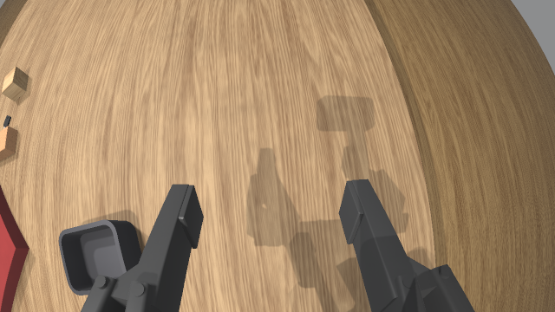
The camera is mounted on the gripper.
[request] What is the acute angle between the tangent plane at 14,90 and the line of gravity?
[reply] 0°
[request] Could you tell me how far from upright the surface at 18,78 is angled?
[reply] 1°
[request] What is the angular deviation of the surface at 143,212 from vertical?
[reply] 90°
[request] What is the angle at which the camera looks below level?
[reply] 75°
